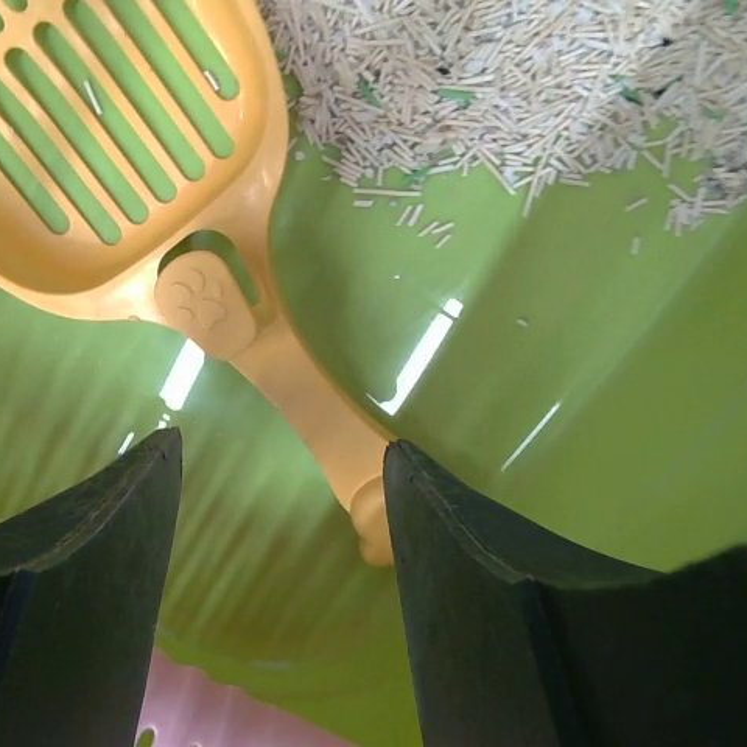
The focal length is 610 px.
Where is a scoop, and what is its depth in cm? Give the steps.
Position in the image: (63, 139)
Endpoints: (66, 315), (269, 41)
Size in pixels = sqrt((269 - 66)^2 + (315 - 41)^2) = 341 px
Real size: about 9.0 cm
Depth = focal length * real size / size in pixels = 610 * 9.0 / 341 = 16.1 cm
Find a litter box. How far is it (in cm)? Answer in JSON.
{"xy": [595, 382], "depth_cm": 19.5}
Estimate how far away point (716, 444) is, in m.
0.156
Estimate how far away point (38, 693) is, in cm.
6.8
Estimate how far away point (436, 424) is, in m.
0.204
